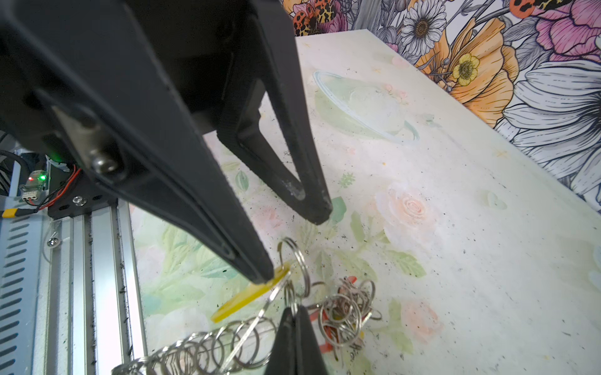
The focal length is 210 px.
Is it the point at (473, 195) or the point at (311, 138) that's farther from the camera? point at (473, 195)
Depth estimate for the point at (294, 122), please. Answer in cm. 8.3
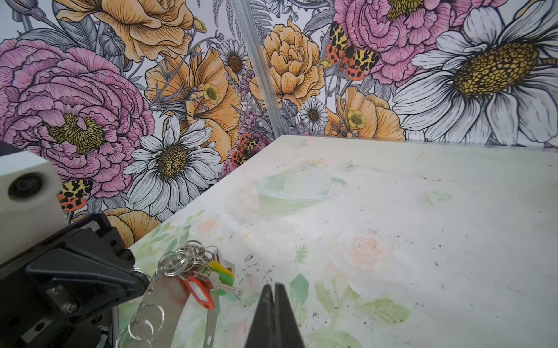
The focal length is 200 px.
Is it the point at (255, 52) or the point at (122, 138) that's farther from the camera? point at (255, 52)
Depth estimate for the point at (206, 112), please. Answer in cm. 68.7
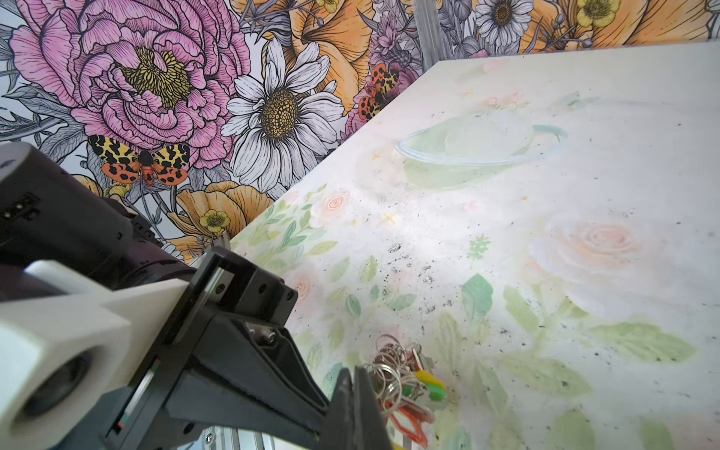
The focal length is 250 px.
Is it the point at (533, 305) or the point at (561, 66) that's farther from the camera? point at (561, 66)
Depth estimate for the point at (111, 236), please. Answer in cm. 14.9
